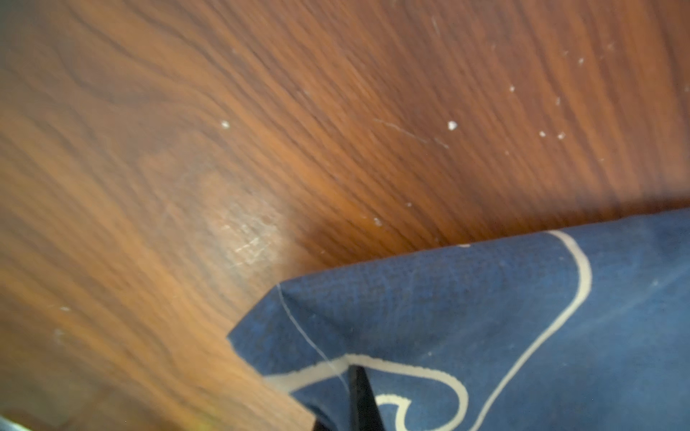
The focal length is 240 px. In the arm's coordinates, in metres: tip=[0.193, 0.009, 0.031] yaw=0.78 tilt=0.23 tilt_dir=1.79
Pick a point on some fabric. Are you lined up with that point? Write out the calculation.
Fabric: at (530, 331)
Where the gripper would land: (340, 328)
Gap right in the image ≈ 0.081 m
Gap up in the image ≈ 0.004 m
Image right, in the arm's axes = (cos(yaw), sin(yaw)) = (cos(0.78), sin(0.78)) = (0.711, 0.703)
Image up, in the arm's axes = (-sin(yaw), cos(yaw)) = (-0.703, 0.711)
Move = gap right · image right + gap up · image up = 0.081 · (0.711, 0.703) + 0.004 · (-0.703, 0.711) = (0.055, 0.060) m
Target = tip + move = (0.193, 0.009) + (0.055, 0.060) = (0.248, 0.069) m
Distance to move = √(0.055² + 0.060²) = 0.081 m
Lined up (within 0.02 m)? 0.081 ≥ 0.02, so no
